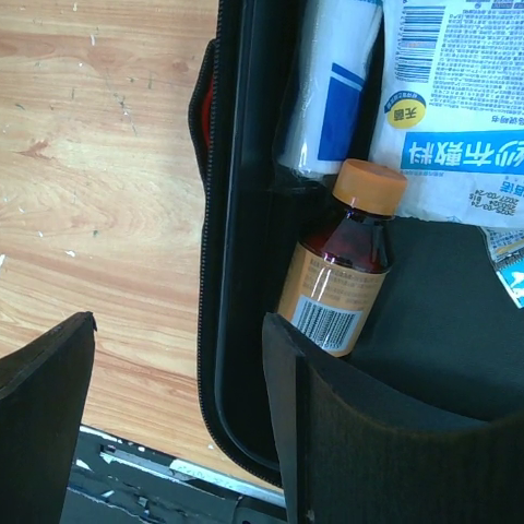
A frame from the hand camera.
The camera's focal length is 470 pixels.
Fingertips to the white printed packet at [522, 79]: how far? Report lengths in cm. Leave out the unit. 15.3
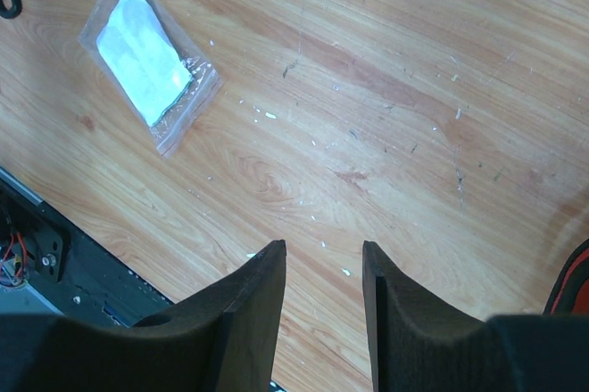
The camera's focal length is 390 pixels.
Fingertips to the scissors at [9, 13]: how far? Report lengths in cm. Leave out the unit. 40.9
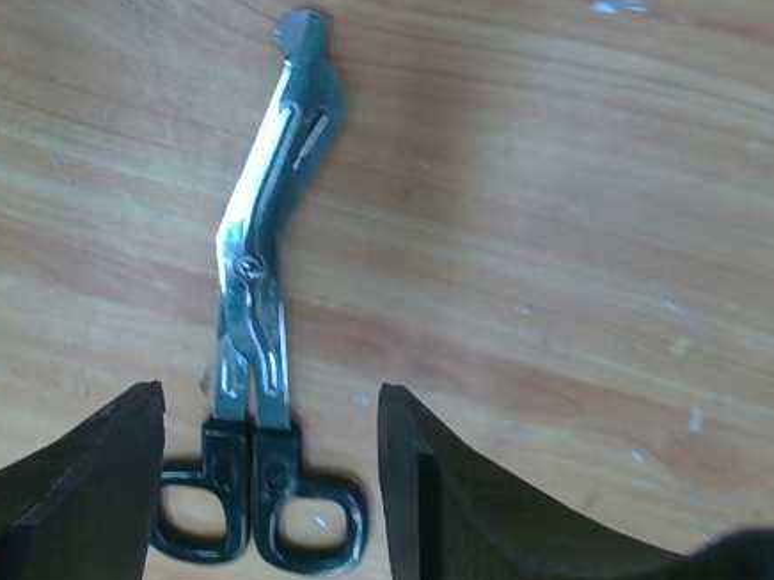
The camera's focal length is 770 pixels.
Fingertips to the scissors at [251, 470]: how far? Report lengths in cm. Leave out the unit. 5.7
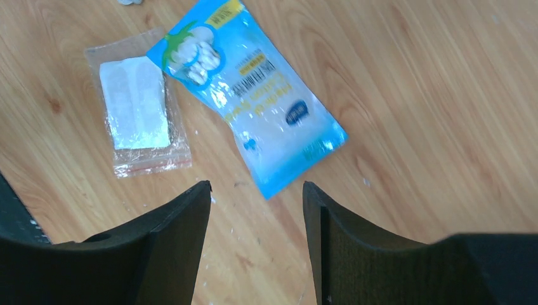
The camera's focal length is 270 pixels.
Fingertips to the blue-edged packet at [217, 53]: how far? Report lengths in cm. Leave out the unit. 13.8
